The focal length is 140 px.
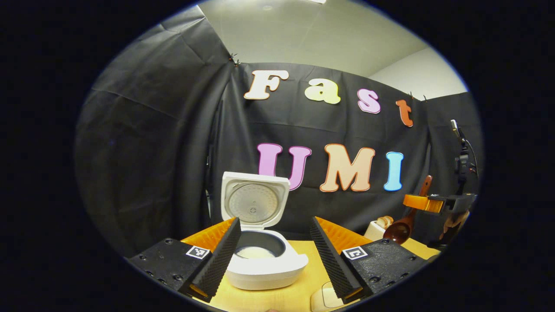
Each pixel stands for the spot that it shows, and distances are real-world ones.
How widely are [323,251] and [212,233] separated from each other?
0.102m

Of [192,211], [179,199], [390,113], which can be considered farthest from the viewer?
[390,113]

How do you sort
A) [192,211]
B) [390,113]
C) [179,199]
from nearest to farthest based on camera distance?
1. [179,199]
2. [192,211]
3. [390,113]

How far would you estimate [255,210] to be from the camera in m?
0.491

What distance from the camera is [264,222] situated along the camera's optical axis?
19.86 inches

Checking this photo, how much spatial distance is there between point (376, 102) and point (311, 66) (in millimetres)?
600

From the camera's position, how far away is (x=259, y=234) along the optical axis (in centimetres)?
47.6

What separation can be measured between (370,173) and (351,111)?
19.22 inches

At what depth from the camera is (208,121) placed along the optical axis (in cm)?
73.5

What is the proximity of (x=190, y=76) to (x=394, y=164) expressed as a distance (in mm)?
1364

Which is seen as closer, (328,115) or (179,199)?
(179,199)

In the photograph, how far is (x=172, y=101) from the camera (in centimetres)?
40.1

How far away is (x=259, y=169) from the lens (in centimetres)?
84.9

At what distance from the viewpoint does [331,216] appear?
0.766m

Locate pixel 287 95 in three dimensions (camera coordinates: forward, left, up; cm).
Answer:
(85.5, -7.2, 48.1)

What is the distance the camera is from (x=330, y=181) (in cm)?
77.8

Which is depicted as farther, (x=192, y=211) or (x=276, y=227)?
(x=276, y=227)

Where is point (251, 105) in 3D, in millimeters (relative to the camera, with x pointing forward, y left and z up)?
(874, 173, 405)

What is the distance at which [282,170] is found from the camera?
0.828 metres

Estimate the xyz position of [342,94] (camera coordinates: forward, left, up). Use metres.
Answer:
(0.811, -0.468, 0.518)

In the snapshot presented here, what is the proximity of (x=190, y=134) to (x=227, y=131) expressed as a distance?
25.7 centimetres

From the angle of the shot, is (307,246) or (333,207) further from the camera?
(333,207)

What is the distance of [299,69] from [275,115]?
20.13 inches
